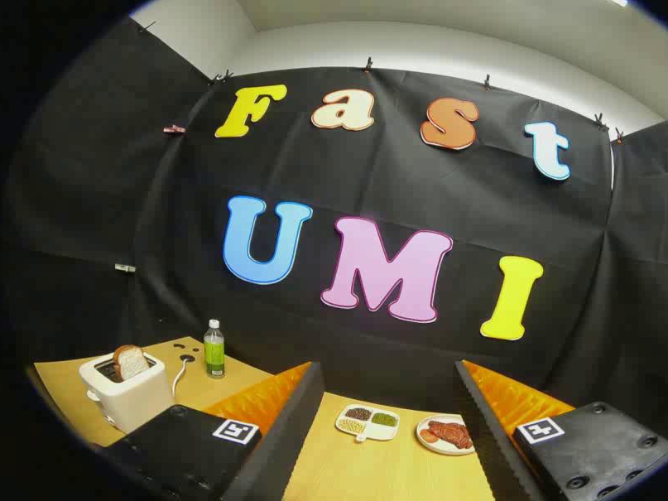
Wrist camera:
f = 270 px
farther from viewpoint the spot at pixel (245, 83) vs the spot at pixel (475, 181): The spot at pixel (245, 83).
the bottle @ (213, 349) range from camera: 27 inches.
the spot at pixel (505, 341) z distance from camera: 26 inches.
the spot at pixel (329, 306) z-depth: 32 inches.
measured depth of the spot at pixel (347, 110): 34 inches.
